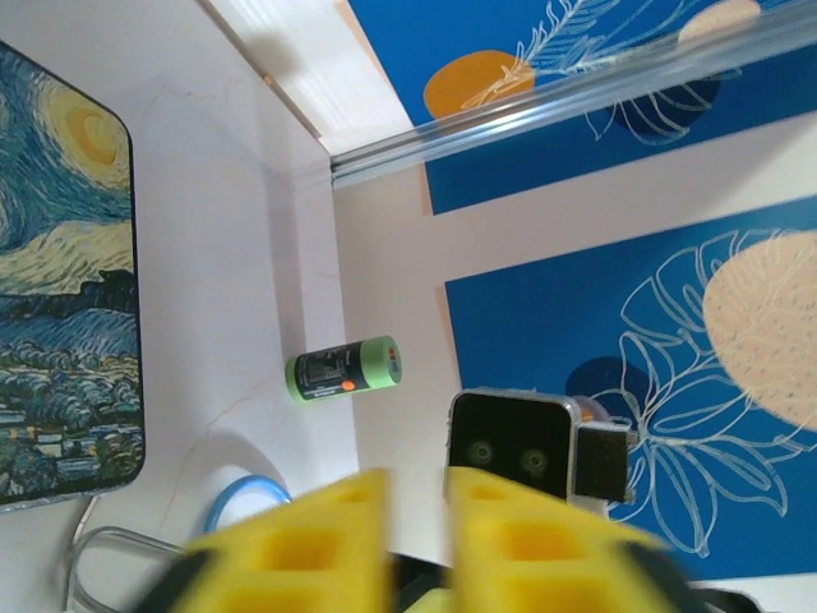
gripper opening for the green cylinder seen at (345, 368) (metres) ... 0.046
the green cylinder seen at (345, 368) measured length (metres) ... 0.117
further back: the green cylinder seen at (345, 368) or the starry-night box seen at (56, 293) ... green cylinder
